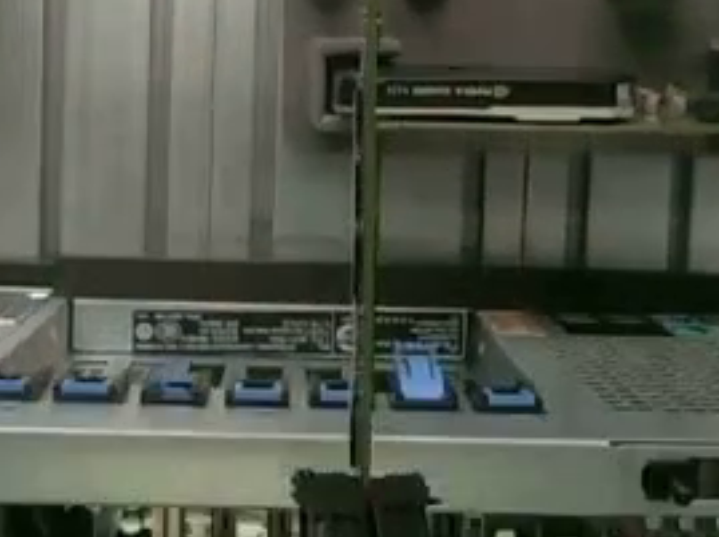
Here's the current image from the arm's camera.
camera-to-point (447, 172) distance = 0.399 m
point (241, 241) depth = 0.395 m
Distance (point (303, 255), point (447, 172)) = 0.063 m
which nearer point (378, 460) or point (551, 148) = point (378, 460)
